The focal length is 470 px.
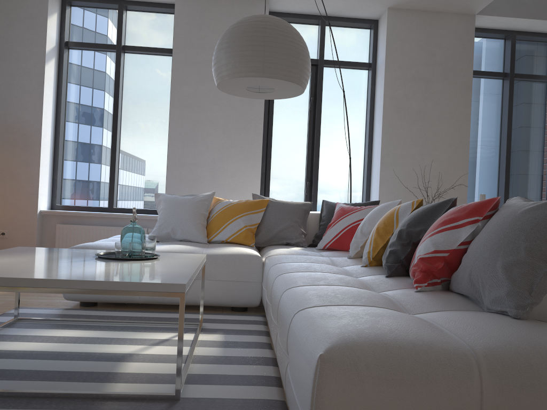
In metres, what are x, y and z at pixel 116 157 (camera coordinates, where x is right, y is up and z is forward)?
(-1.77, 0.54, 5.32)

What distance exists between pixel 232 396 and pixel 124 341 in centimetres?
89

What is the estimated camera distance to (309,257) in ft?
9.96

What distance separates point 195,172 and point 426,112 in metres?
2.60

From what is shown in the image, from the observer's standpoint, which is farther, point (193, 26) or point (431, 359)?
point (193, 26)

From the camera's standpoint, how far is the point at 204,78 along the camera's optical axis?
5.05m

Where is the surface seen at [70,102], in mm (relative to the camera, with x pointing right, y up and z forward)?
(-2319, 1173, 5404)

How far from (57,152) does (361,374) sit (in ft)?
16.4

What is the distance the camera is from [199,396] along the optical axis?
1.81 m

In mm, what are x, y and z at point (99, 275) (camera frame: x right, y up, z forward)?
(-687, -277, 1871)

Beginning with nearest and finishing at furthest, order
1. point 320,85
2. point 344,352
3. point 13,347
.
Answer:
point 344,352 < point 13,347 < point 320,85

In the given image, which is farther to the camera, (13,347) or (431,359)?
(13,347)

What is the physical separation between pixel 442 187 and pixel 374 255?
289 cm

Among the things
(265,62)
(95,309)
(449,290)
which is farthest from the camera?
(95,309)

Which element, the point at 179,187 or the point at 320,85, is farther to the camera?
the point at 320,85

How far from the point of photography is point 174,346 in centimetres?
241

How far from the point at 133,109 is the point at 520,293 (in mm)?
4834

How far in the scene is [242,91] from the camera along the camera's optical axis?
2965 millimetres

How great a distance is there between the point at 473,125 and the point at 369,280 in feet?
13.8

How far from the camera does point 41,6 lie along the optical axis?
493cm

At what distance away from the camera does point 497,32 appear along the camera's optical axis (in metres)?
5.64

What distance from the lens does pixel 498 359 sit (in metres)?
1.17

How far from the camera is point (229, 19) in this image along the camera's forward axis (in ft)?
16.6
